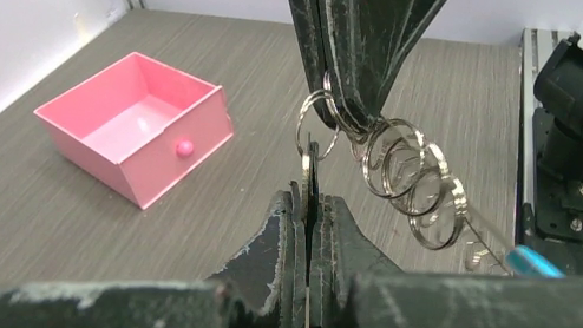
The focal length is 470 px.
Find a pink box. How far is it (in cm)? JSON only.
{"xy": [144, 122], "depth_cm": 61.3}
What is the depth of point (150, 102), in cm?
64.3
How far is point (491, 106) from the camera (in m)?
0.596
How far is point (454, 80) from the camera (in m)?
0.643
